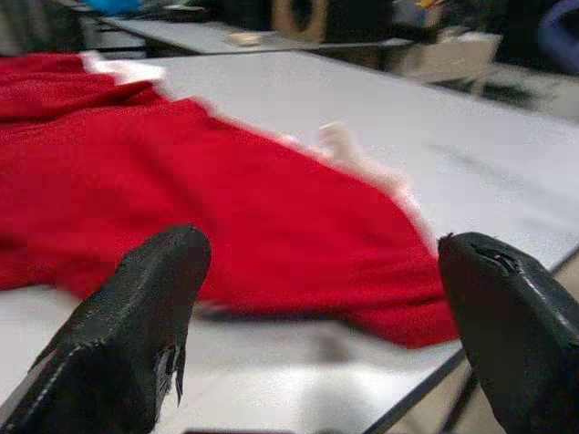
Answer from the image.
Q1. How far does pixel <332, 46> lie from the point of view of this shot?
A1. About 950 mm.

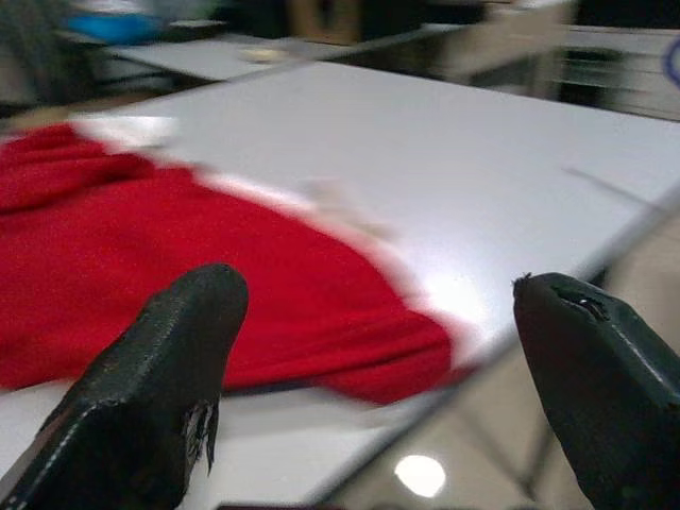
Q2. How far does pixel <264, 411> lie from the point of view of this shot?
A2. About 206 mm.

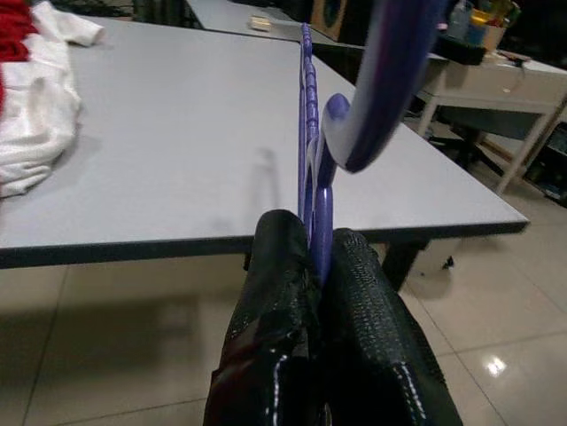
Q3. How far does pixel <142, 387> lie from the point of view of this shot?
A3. About 848 mm.

